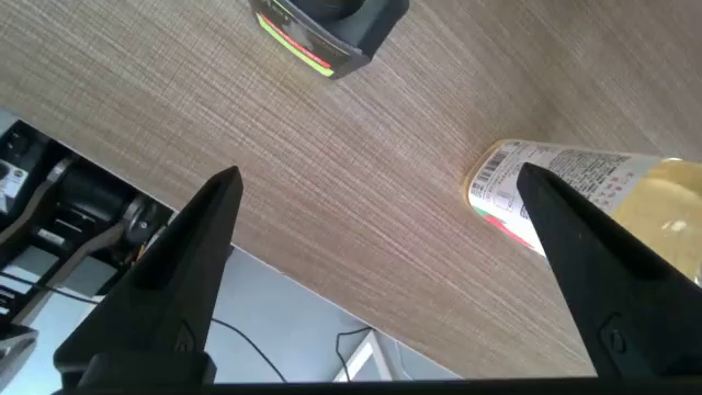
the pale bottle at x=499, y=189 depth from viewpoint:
8.8 inches
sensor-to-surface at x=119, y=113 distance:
8.5 inches
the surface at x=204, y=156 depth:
9.1 inches
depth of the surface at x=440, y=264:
11.2 inches
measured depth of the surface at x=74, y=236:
27.3 inches
